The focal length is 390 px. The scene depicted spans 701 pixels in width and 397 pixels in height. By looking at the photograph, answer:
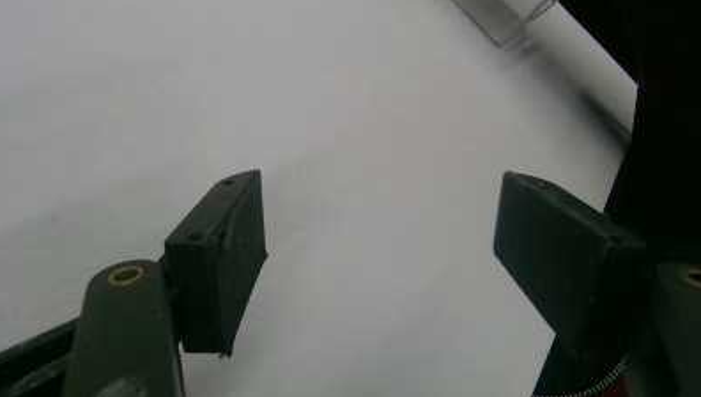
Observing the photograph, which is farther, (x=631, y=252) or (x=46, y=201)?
(x=46, y=201)

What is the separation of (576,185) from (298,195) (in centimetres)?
24.0

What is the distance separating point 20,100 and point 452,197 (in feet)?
0.680

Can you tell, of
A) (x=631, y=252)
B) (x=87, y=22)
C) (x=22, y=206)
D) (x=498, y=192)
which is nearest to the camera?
(x=631, y=252)

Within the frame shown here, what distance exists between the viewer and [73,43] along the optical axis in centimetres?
15.7

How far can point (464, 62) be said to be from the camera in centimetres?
30.8

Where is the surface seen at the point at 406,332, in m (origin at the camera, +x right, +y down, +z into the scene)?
(0.025, 0.060, 0.174)

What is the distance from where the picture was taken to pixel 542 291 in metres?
0.090

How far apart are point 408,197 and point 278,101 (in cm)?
8.6

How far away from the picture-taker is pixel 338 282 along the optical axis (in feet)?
0.554

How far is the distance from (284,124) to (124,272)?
0.441 feet

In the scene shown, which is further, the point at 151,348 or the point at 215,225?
the point at 215,225

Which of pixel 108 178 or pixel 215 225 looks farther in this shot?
pixel 108 178

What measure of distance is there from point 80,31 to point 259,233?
0.136 metres

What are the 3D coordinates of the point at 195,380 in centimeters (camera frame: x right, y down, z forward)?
(-5.2, 6.1, 12.7)

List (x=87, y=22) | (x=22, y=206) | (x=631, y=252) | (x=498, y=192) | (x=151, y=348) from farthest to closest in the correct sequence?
(x=498, y=192) > (x=87, y=22) > (x=22, y=206) > (x=631, y=252) > (x=151, y=348)

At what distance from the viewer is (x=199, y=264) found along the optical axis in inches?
2.65

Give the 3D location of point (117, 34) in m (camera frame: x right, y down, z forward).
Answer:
(-0.105, -0.074, 0.169)

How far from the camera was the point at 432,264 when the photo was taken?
0.654 feet

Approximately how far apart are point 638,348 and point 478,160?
0.197 meters

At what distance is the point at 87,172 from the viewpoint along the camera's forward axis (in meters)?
0.139

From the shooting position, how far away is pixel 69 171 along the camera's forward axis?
136 millimetres

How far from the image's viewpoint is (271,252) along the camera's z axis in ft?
0.525
